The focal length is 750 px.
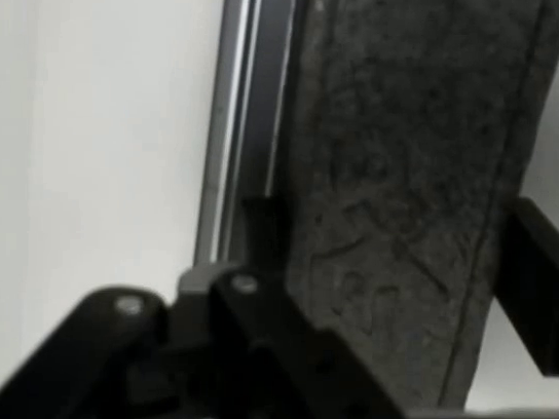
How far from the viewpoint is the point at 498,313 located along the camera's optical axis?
0.219 meters

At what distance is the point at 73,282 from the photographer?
0.396 metres

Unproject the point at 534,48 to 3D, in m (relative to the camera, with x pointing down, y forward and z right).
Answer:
(-0.032, 0.151, 0.051)

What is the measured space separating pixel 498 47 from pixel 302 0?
40 mm

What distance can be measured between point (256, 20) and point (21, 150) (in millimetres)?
290

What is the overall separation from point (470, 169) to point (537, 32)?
0.031 metres

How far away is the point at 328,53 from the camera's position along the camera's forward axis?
0.150 metres

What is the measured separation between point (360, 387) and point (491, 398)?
143mm

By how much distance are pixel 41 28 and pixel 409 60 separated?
0.285 m

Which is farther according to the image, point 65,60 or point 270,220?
point 65,60

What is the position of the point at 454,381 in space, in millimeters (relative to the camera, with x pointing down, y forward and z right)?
(40, 181, 41)

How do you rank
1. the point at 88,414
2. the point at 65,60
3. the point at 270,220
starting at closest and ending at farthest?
the point at 88,414 → the point at 270,220 → the point at 65,60

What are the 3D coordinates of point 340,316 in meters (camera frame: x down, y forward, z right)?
(0.024, 0.174, 0.014)

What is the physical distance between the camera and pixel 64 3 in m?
0.361

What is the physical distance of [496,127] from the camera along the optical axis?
0.157 meters

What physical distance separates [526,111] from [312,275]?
0.057 m

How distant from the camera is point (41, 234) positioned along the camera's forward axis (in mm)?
418

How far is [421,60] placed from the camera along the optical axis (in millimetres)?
151

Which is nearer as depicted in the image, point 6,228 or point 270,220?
point 270,220

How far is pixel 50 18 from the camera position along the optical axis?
375 mm

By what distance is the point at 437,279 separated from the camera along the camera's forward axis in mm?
169

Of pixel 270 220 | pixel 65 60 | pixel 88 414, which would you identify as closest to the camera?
pixel 88 414

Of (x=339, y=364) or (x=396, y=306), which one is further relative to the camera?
(x=396, y=306)
